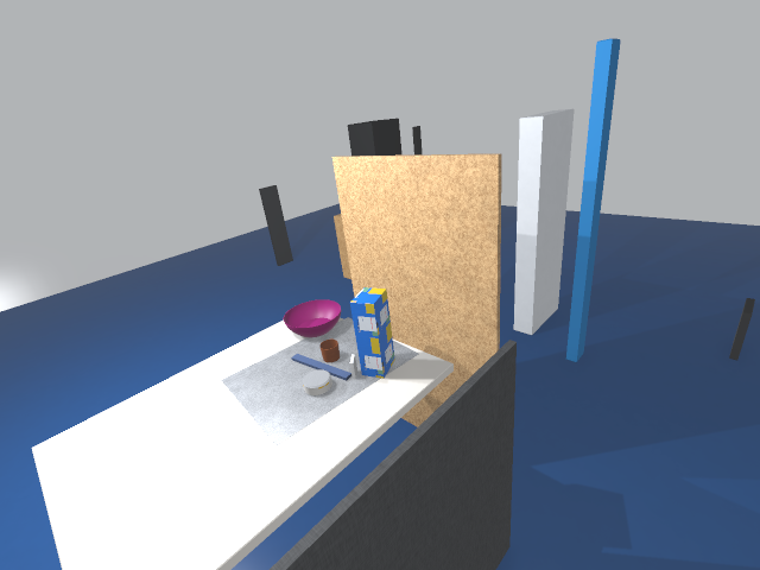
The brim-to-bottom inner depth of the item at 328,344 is 47 millimeters.
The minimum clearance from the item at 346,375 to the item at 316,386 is 19 millimeters.
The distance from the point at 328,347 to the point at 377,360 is 237 millimeters.
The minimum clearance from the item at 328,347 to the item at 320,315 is 86 millimeters.
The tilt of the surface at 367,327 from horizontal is 90°.
